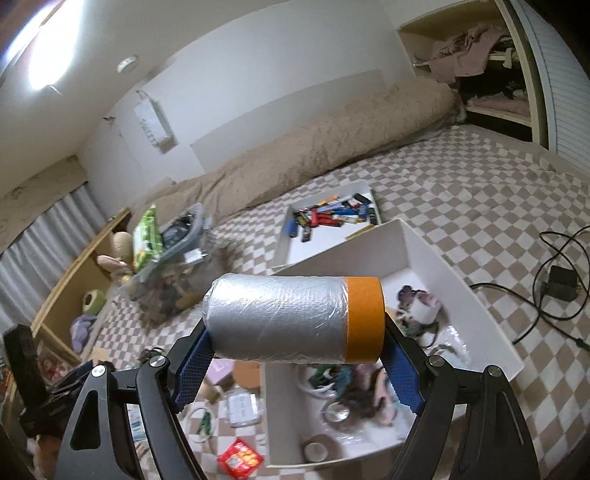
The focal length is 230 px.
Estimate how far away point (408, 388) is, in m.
0.06
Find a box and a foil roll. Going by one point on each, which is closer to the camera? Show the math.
Box: at (390, 252), depth ≈ 38.7 cm
Foil roll: at (254, 317), depth ≈ 9.0 cm
Comparison: 9.0 < 38.7
Closer to the camera: foil roll
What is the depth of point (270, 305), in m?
0.09
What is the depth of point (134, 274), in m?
0.54
